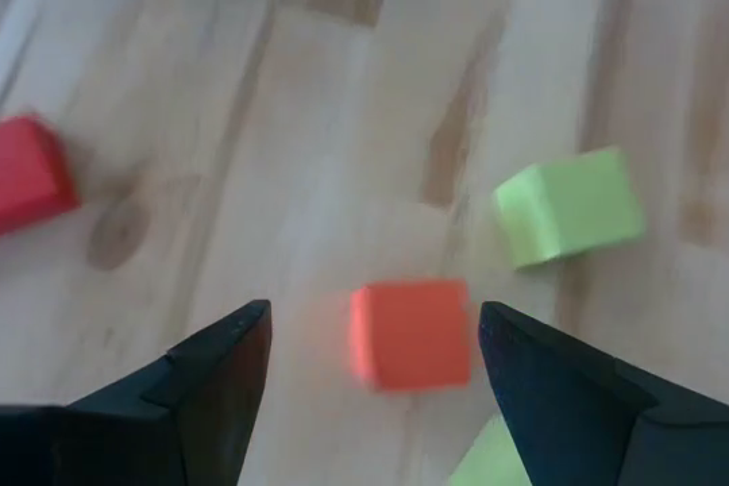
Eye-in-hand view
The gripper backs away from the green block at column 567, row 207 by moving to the left.
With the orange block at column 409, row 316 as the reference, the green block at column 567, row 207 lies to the right in the picture.
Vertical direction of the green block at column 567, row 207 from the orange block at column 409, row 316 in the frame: up
